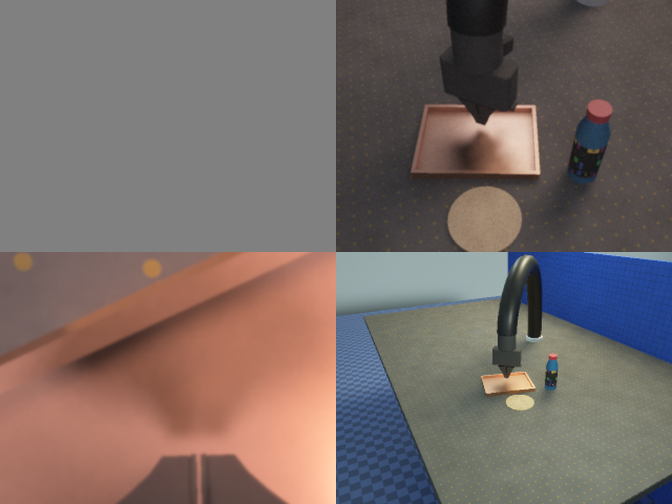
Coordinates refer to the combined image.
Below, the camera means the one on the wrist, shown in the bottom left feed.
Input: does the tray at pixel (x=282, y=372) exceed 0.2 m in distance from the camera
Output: Nope.
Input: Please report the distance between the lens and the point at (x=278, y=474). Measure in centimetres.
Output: About 12.6 cm.
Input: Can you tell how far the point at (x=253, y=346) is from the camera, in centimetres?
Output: About 11.3 cm.
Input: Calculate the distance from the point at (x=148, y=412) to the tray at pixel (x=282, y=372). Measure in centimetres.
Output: About 3.5 cm.
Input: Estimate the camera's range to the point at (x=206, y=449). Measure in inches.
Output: About 4.9 in.
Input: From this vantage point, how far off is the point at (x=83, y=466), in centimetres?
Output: About 12.8 cm.
